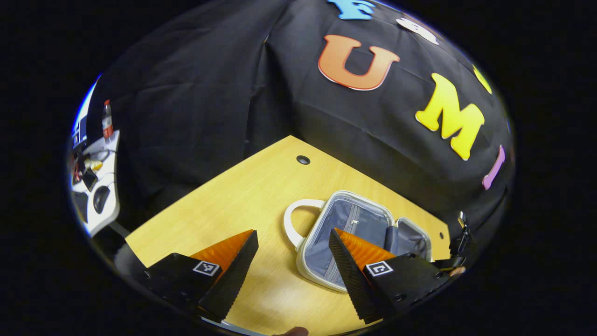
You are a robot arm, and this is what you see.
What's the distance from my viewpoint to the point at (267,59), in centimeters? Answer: 44
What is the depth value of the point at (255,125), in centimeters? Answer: 63
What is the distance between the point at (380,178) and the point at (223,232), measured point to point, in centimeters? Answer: 57
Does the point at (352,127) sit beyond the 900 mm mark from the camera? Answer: No
